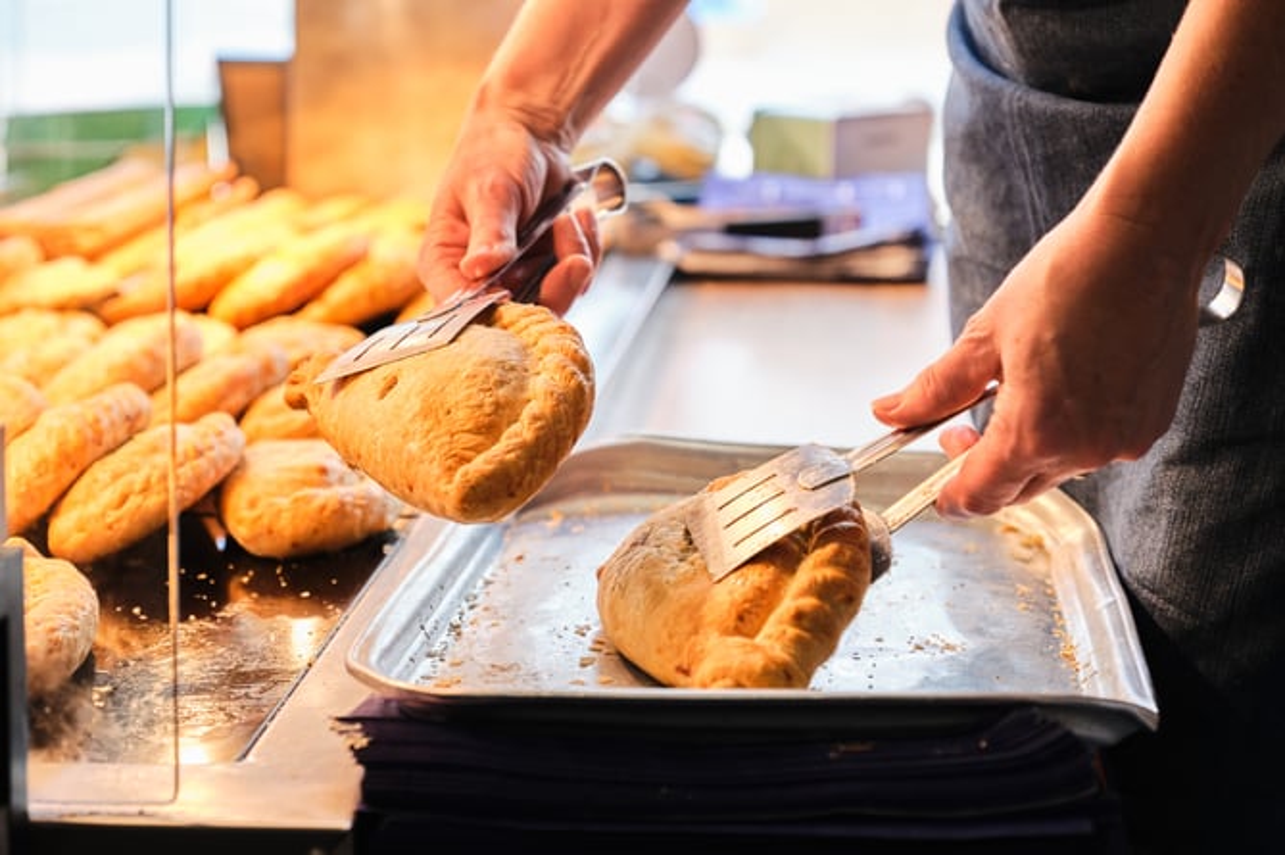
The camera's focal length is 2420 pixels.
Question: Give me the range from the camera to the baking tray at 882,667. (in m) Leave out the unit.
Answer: 1.25

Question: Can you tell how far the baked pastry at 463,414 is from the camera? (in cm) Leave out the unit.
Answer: 120

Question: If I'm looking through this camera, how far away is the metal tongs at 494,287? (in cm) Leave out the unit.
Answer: 135

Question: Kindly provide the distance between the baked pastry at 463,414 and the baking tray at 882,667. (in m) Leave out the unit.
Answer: 0.26

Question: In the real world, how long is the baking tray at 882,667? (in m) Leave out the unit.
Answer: 0.40

